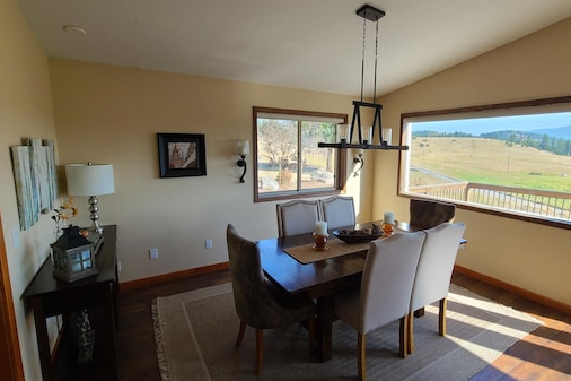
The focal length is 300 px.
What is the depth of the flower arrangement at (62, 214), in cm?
240.0
